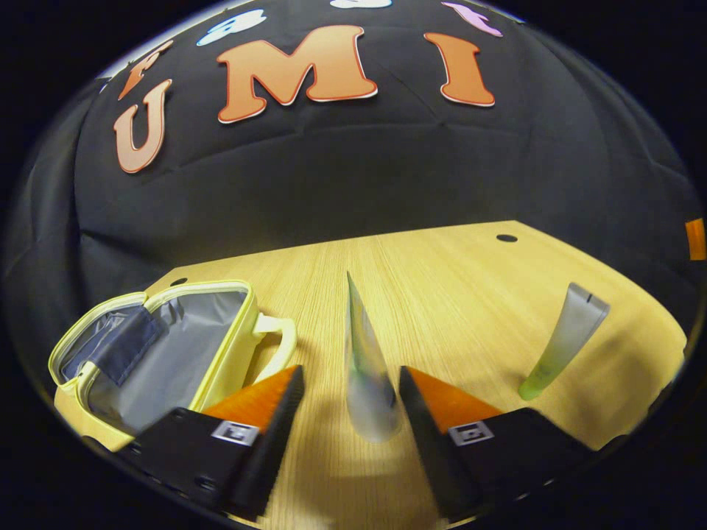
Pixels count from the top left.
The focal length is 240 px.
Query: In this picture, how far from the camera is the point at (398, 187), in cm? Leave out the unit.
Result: 53.8
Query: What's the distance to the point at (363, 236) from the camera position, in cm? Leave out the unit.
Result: 61.6
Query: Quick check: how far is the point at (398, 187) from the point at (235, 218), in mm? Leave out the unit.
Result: 432
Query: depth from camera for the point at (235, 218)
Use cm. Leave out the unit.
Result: 56.2
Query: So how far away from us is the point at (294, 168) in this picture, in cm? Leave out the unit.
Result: 49.8
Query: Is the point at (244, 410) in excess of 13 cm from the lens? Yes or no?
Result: No.
